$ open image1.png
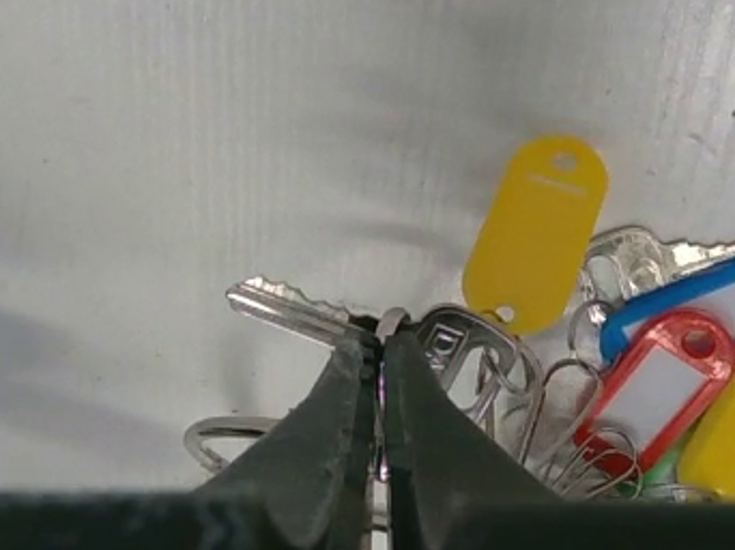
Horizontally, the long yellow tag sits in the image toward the right.
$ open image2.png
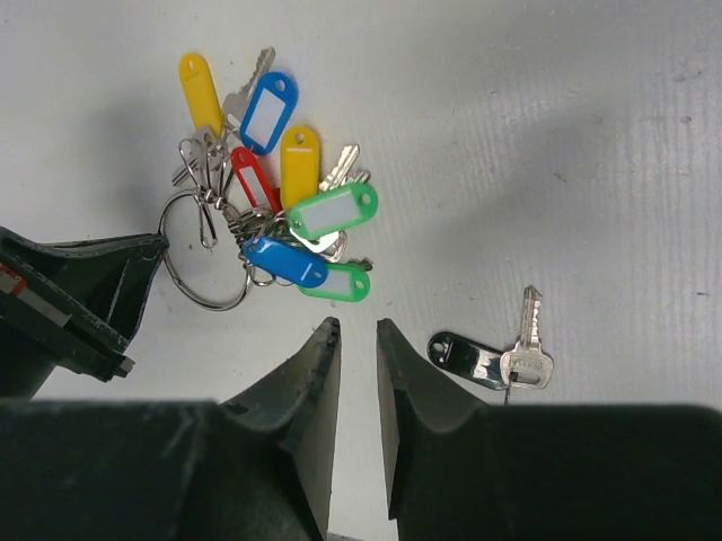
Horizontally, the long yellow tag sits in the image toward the left.
